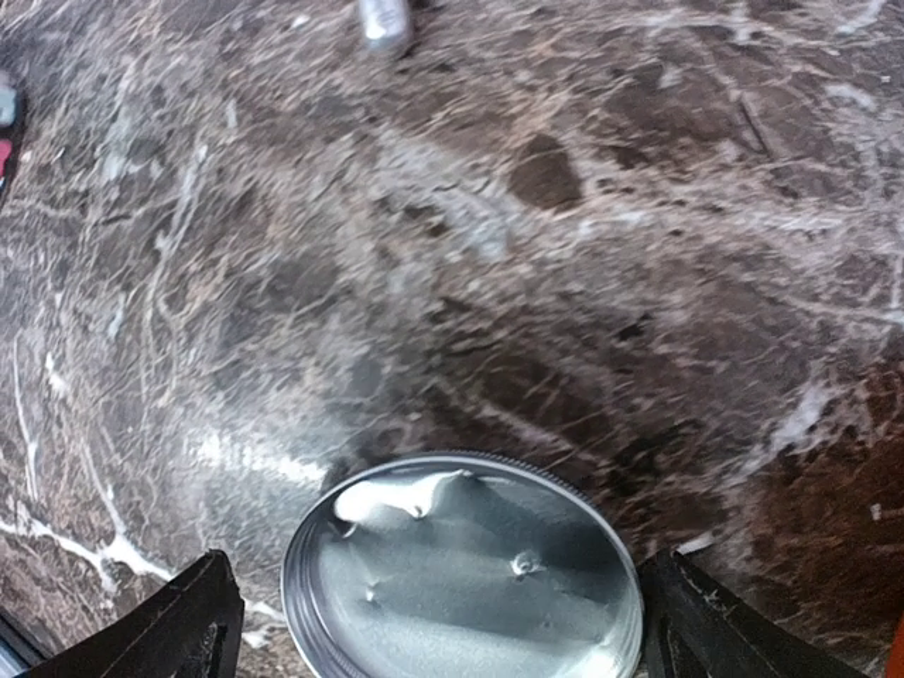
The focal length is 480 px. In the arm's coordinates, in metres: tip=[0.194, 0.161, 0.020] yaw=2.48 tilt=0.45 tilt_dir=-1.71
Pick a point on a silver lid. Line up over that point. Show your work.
Silver lid: at (441, 565)
Going straight down, the gripper lands at: (447, 569)
Error right in the picture ≈ -0.001 m
Error up in the picture ≈ 0.001 m
Picture right, in the arm's axes = (cos(yaw), sin(yaw)) = (cos(2.48), sin(2.48)) = (-0.789, 0.614)
Picture up, in the arm's axes = (-sin(yaw), cos(yaw)) = (-0.614, -0.789)
Move = error right × picture right + error up × picture up = -0.001 × (-0.789, 0.614) + 0.001 × (-0.614, -0.789) = (0.000, -0.001) m
Target = tip + move = (0.194, 0.161) + (0.000, -0.001) = (0.194, 0.160) m
Distance to move = √(0.000² + (-0.001)²) = 0.001 m
Already lined up (within 0.02 m)? 0.001 < 0.02, so yes
